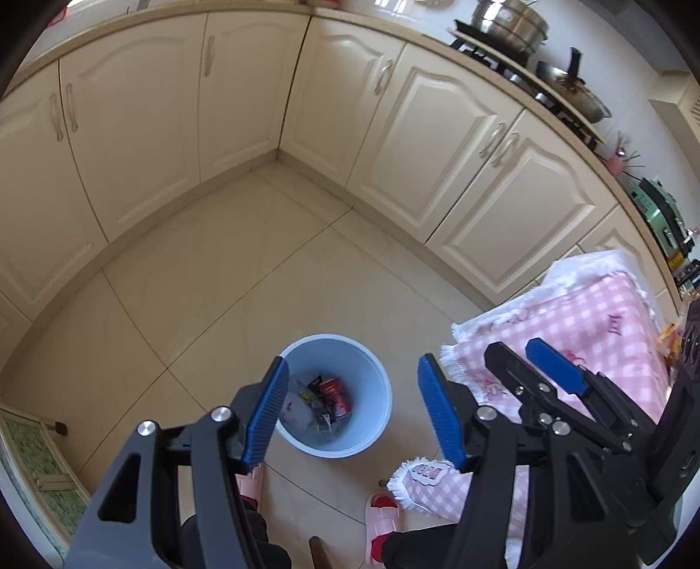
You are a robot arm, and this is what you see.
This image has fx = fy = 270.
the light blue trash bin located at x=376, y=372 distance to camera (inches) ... 22
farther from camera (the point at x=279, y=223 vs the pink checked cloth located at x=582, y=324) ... point at x=279, y=223
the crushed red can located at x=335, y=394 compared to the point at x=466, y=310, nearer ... crushed red can located at x=335, y=394
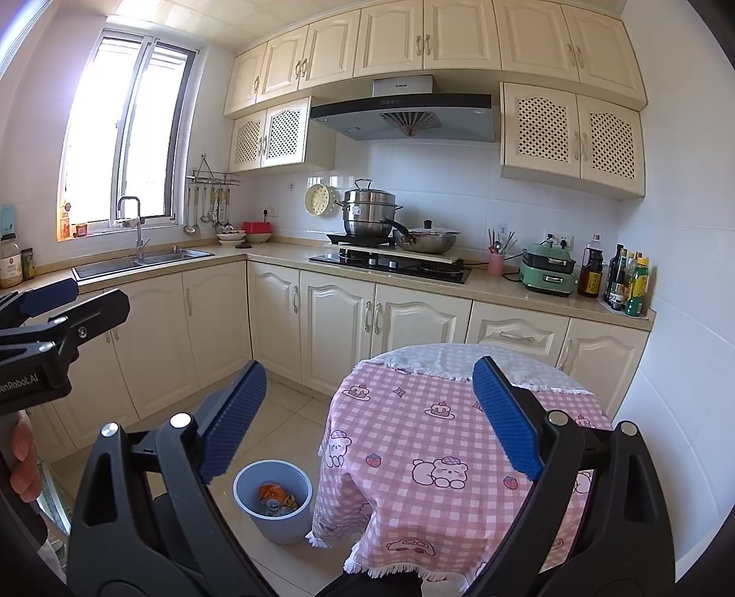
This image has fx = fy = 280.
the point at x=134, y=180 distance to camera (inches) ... 50
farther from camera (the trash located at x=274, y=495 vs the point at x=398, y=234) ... point at x=398, y=234
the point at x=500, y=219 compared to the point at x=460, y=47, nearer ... point at x=460, y=47
